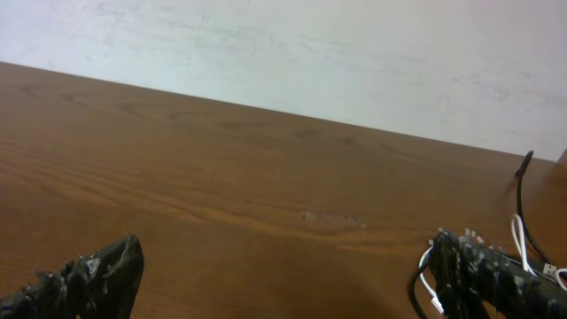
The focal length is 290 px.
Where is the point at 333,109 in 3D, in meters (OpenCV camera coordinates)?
(0.111, -0.103, 0.607)

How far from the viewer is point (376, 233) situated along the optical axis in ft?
1.15

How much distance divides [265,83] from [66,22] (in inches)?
16.03

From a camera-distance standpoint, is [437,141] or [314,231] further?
[437,141]

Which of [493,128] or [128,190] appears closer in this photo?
[128,190]

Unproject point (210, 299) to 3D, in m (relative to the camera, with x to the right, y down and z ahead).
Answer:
(-0.061, 0.123, 0.249)

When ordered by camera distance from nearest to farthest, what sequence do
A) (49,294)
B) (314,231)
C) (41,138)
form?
(49,294) → (314,231) → (41,138)

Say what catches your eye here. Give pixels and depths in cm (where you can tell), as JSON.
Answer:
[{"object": "pale wall", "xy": [310, 53], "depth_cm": 55.5}, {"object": "white cable", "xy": [516, 232]}, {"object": "black cable", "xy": [519, 190]}]

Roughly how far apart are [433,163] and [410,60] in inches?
7.86

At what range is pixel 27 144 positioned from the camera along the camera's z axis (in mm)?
391

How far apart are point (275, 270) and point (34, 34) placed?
0.68 metres

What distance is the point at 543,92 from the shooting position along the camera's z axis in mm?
556

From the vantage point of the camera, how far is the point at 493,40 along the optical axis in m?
0.52

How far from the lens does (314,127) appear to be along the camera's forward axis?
0.58 meters

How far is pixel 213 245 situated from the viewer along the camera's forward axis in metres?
0.30

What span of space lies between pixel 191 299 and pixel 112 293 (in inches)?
7.55

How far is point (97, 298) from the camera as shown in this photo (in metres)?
0.07

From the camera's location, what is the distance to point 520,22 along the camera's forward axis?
501 millimetres
